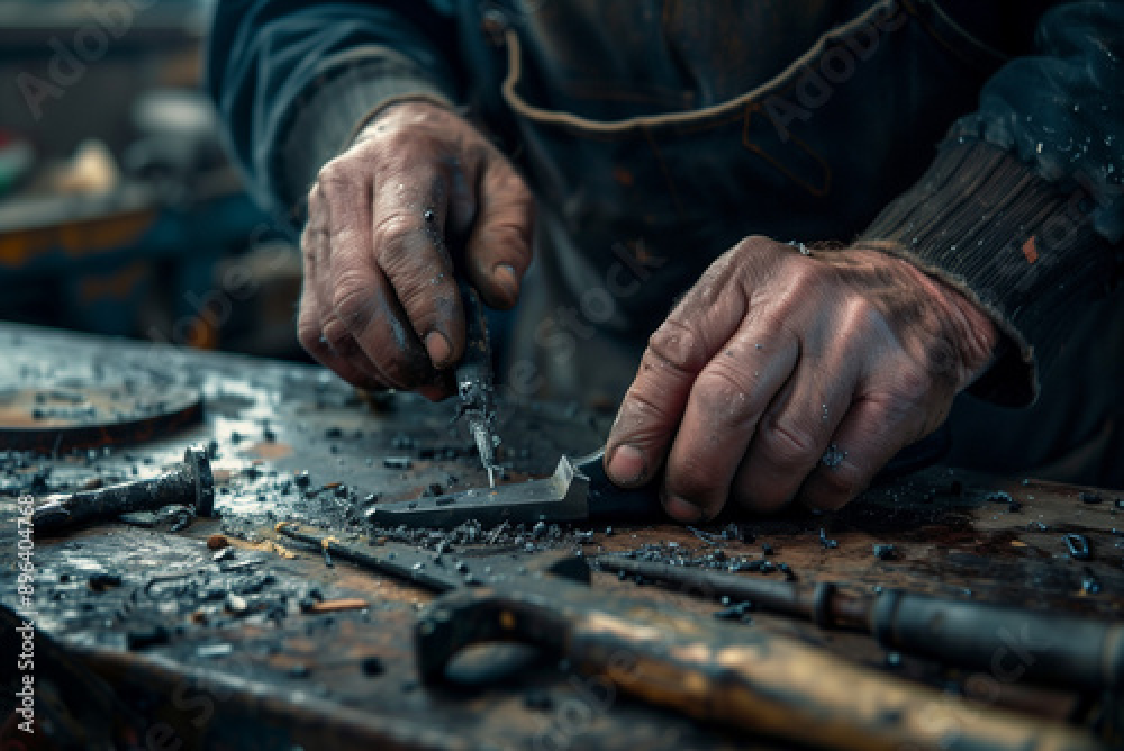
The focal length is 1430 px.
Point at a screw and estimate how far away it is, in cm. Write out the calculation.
Pixel: (136, 495)
Edges: (34, 518), (212, 477)
Apparent size = sqrt((212 - 34)**2 + (518 - 477)**2) = 183 px
True size ~ 6.1 cm
Depth = focal length * true size / apparent size = 1430 * 6.1 / 183 = 47.7 cm
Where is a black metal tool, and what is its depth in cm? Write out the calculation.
Pixel: (531, 500)
Edges: (367, 516), (655, 491)
Apparent size = sqrt((655 - 367)**2 + (516 - 491)**2) = 289 px
True size ~ 9.4 cm
Depth = focal length * true size / apparent size = 1430 * 9.4 / 289 = 46.5 cm
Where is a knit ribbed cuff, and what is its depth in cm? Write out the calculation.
Pixel: (1001, 255)
Edges: (938, 156), (1062, 349)
Apparent size = sqrt((1062 - 938)**2 + (349 - 156)**2) = 229 px
True size ~ 8.0 cm
Depth = focal length * true size / apparent size = 1430 * 8.0 / 229 = 50.0 cm
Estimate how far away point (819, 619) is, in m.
0.393
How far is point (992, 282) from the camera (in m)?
0.488
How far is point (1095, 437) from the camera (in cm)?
63.9
